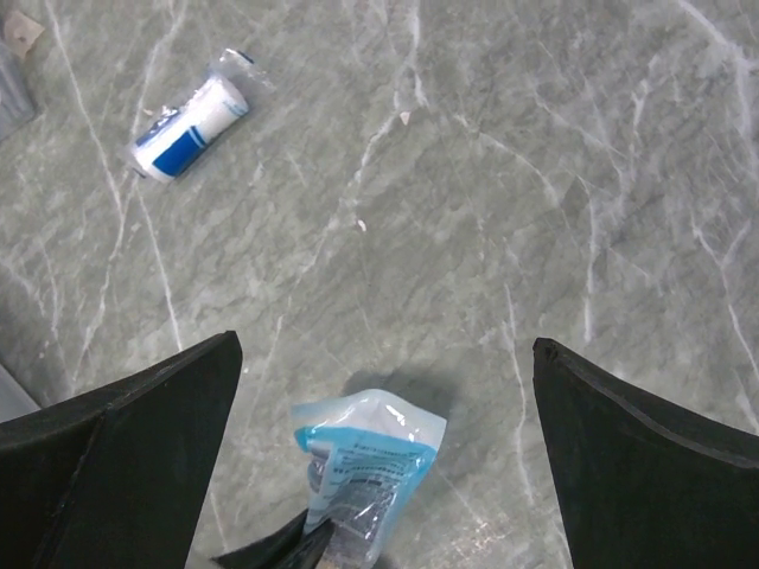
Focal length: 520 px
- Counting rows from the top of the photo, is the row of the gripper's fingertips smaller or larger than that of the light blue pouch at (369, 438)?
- The row number is smaller for the gripper's fingertips.
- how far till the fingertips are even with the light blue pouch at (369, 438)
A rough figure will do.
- The approach-axis offset between the TCP and the light blue pouch at (369, 438) is 4 cm.
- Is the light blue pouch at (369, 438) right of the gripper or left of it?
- Measured against the claw, the light blue pouch at (369, 438) lies left.
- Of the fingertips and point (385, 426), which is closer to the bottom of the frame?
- Point (385, 426) is nearer the bottom of the frame than the fingertips.
